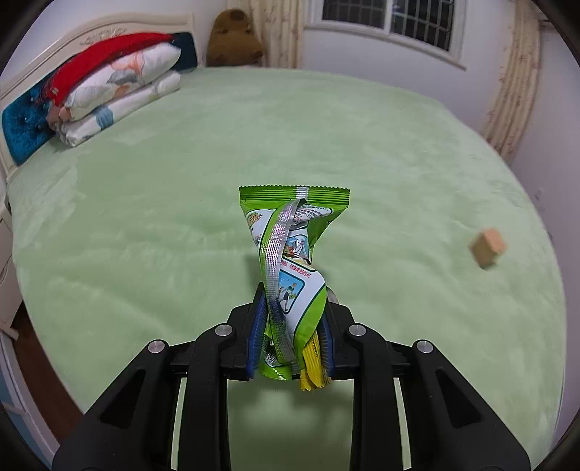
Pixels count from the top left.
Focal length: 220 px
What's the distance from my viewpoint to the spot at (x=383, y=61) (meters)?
Roughly 1.414 m.

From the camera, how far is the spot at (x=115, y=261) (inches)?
The camera is 7.3 in from the spot at (x=115, y=261).

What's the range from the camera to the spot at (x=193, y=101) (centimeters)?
64.1 cm, roughly.

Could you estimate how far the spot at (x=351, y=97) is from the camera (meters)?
Close to 0.679 m.

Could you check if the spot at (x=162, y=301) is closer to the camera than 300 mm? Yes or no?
yes

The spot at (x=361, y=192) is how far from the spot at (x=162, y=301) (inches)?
Estimated: 10.3 in.

